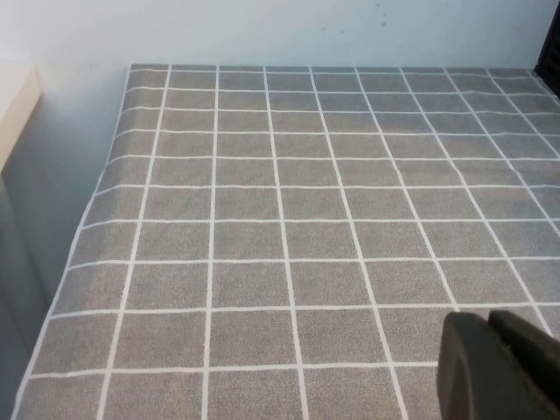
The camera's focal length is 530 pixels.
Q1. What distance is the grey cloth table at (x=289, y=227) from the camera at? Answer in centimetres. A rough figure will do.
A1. I'd estimate 36 cm.

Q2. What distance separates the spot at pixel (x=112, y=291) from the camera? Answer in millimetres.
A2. Somewhere near 312 mm.

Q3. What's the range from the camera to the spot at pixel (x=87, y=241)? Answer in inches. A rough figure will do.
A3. It's roughly 14 in from the lens.

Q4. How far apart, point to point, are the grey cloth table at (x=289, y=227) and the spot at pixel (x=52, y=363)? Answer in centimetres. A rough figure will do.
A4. Best guess: 17 cm.

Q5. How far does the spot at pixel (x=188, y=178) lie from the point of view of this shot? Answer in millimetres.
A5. 404 mm, roughly.

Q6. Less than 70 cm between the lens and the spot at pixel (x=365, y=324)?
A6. yep

